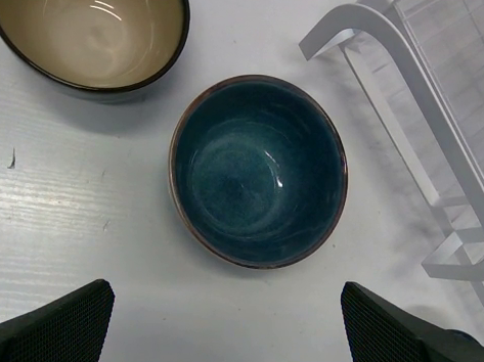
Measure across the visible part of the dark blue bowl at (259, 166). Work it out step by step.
True span ~ 13.8 cm
Opposite edges: (258, 76), (258, 267)
Span in the image = 267 - 76 = 191 px
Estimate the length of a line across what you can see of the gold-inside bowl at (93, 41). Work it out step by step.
True span ~ 10.9 cm
Opposite edges: (5, 42), (184, 42)
Span in the image = 184 - 5 = 179 px
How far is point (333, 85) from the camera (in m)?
0.390
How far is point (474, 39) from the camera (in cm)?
46.2
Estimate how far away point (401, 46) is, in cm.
23.5
